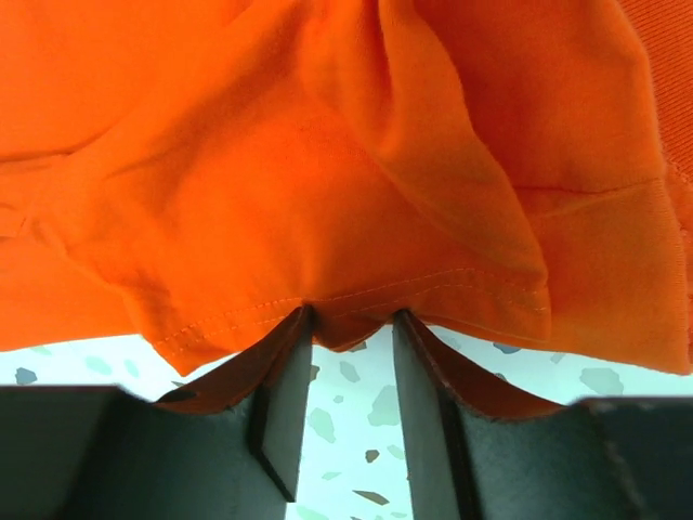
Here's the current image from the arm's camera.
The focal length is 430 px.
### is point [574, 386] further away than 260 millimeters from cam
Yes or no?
no

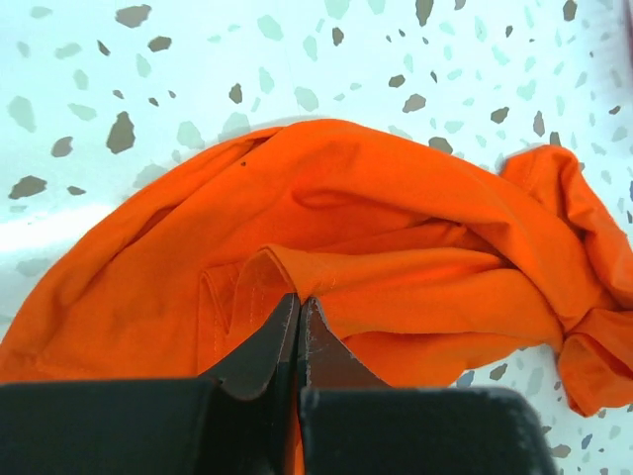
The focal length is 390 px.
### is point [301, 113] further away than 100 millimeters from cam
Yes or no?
yes

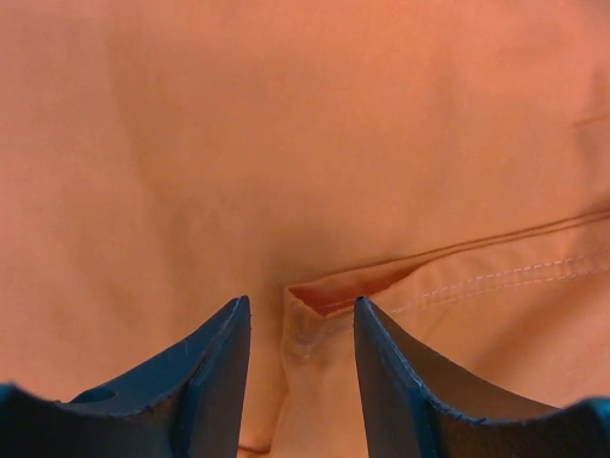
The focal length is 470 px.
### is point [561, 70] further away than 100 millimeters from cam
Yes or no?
yes

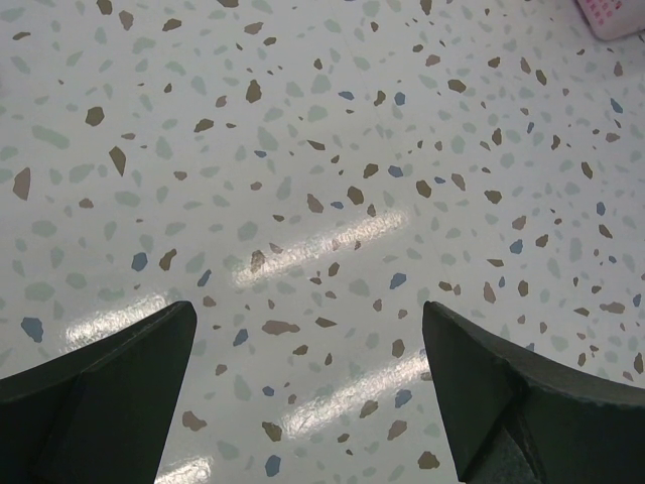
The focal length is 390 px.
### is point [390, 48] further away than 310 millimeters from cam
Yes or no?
yes

